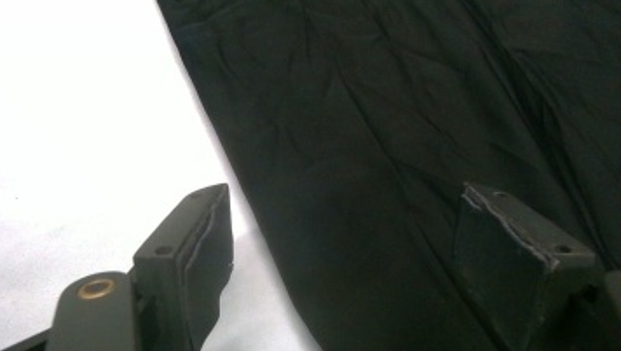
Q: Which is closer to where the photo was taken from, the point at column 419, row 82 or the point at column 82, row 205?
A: the point at column 82, row 205
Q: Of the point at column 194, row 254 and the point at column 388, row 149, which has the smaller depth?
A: the point at column 194, row 254
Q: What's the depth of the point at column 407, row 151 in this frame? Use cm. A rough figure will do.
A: 16cm
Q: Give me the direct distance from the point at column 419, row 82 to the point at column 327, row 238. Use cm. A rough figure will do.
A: 10cm
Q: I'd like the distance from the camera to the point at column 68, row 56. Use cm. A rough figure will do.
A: 14cm
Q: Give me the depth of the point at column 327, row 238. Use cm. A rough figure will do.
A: 13cm
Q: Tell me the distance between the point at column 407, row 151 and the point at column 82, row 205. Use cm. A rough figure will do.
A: 12cm
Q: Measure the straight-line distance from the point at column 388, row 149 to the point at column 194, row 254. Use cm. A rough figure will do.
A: 11cm
